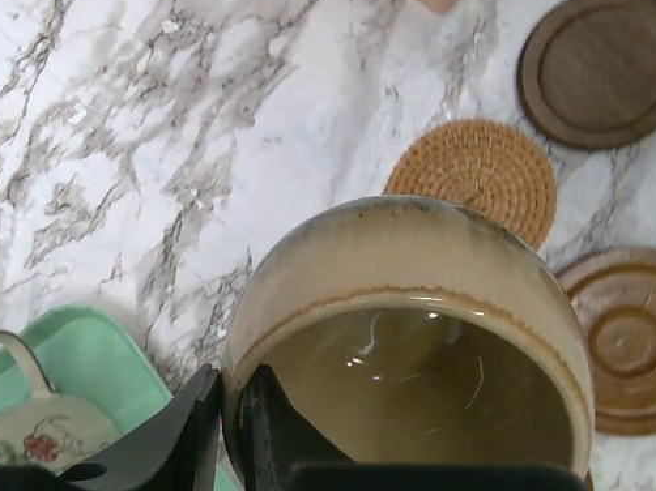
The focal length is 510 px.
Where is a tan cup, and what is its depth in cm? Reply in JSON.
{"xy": [417, 272], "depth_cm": 10.9}
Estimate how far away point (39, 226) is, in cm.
36.2
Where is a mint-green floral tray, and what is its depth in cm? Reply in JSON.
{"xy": [86, 353], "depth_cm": 35.8}
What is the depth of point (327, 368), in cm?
18.1
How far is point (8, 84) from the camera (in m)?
0.359
